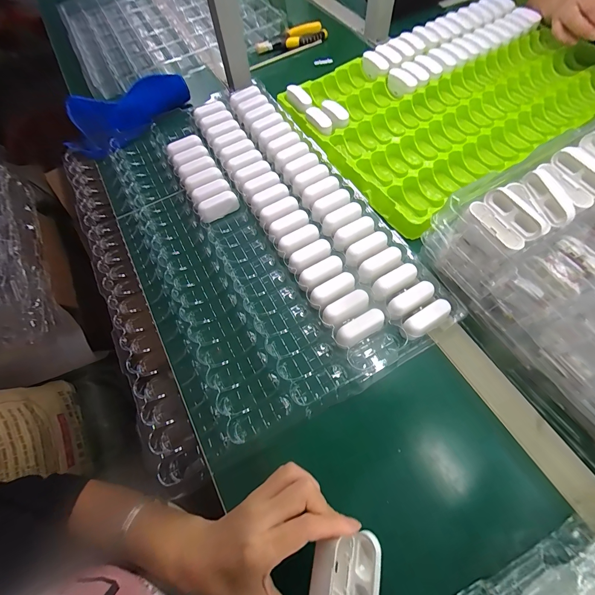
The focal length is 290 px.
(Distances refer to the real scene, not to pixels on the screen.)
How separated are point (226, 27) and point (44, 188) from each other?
3.837ft

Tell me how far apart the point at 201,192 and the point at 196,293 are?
0.166 m

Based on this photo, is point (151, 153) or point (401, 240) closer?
point (401, 240)

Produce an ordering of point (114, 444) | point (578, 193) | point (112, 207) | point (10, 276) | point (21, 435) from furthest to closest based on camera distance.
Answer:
point (114, 444) > point (10, 276) > point (21, 435) > point (112, 207) > point (578, 193)

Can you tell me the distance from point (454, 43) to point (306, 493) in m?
0.796

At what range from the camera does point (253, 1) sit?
0.691 metres

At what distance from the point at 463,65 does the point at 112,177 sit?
2.214 ft

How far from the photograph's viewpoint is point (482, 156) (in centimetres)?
47.8

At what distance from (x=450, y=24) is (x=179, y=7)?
65.1cm

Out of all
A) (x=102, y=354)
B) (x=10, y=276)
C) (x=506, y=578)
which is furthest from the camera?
(x=102, y=354)

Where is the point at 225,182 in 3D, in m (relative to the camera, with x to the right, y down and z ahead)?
(-0.115, -0.183, 0.457)

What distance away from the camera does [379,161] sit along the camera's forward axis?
486 mm

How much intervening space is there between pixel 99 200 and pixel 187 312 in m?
0.271

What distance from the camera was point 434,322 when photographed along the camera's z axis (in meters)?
0.334

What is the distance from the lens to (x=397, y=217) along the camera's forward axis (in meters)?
0.424

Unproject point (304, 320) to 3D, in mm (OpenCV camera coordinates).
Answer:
(10, 31, 377)

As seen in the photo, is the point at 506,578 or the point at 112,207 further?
the point at 112,207

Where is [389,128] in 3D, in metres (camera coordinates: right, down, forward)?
(0.171, -0.314, 0.531)

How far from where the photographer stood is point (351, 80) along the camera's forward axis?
594 mm

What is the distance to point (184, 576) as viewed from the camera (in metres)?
0.250

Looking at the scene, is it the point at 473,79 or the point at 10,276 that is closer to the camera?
the point at 473,79

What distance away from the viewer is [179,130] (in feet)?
1.790

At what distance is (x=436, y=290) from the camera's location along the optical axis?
355mm
